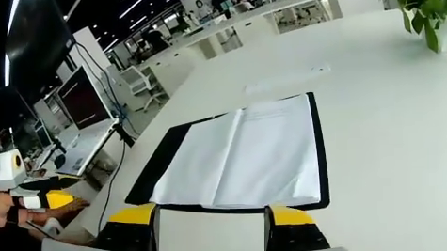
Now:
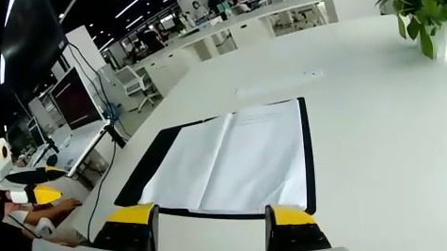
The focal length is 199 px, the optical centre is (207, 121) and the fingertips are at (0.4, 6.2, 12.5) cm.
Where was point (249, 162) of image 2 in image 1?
[262, 157]
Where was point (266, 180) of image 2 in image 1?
[279, 175]
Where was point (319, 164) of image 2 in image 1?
[331, 159]
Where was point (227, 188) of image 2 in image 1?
[240, 184]
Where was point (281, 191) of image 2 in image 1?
[295, 184]
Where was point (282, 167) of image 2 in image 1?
[295, 162]
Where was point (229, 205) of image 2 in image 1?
[242, 200]
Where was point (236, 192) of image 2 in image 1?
[249, 187]
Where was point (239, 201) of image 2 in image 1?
[253, 196]
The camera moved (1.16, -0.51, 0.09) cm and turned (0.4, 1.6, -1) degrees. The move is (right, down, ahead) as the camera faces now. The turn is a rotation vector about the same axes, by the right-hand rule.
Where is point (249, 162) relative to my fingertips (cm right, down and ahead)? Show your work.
Same point in image 1: (262, 157)
Lens distortion: small
With the camera's turn undone = (262, 157) rotated by (-0.4, -1.6, 1) degrees = (255, 159)
Parallax in x = 255 - 249 = 6 px, too small to triangulate
Depth by eye ≈ 37.2 cm
Right of the camera ≈ 8.1 cm
Down from the camera ≈ 7.8 cm
Offset = (right, down, depth) - fingertips = (8.1, 7.8, 37.2) - (0.4, 6.2, 12.5) = (7.7, 1.6, 24.7) cm
Would the fingertips close on that exact spot? no
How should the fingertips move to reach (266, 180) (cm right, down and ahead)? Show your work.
Same point in image 1: (279, 175)
Lens distortion: small
With the camera's turn undone = (279, 175) rotated by (-0.4, -1.6, 1) degrees = (272, 177)
Parallax in x = 272 - 266 = 6 px, too small to triangulate
Depth by eye ≈ 31.7 cm
Right of the camera ≈ 10.0 cm
Down from the camera ≈ 10.0 cm
Offset = (right, down, depth) - fingertips = (10.0, 10.0, 31.7) - (0.4, 6.2, 12.5) = (9.6, 3.8, 19.2) cm
Would the fingertips close on that exact spot? no
